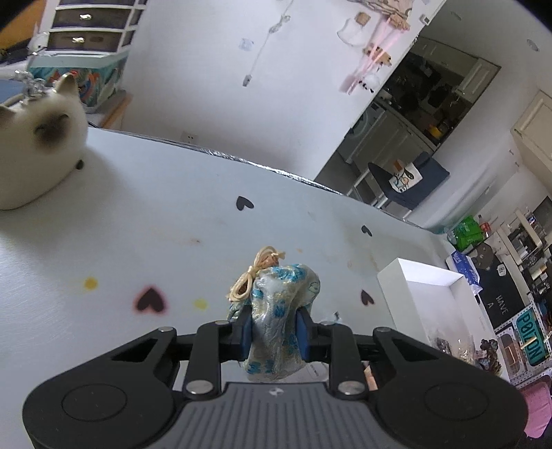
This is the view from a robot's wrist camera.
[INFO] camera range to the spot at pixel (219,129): 114 cm.
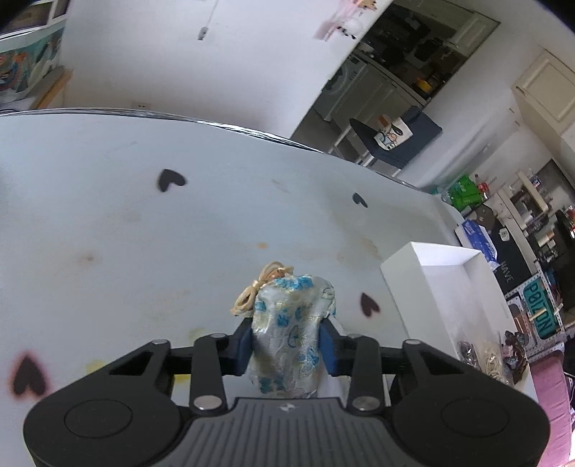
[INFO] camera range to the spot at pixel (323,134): 240 cm.
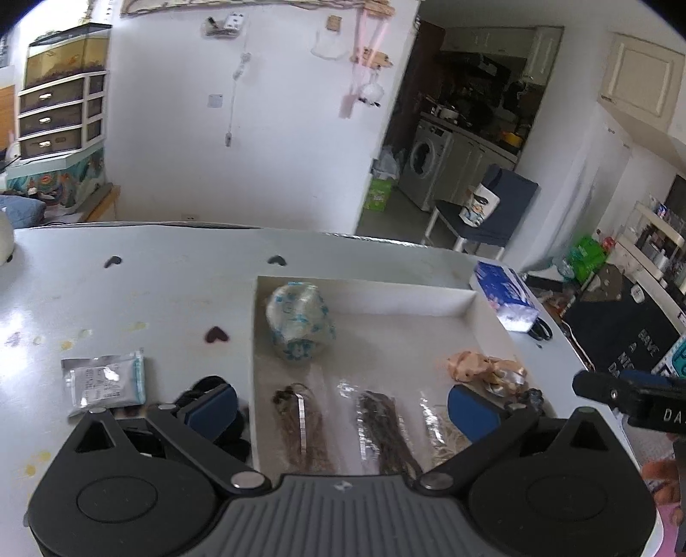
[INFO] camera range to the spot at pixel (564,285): 160 cm.
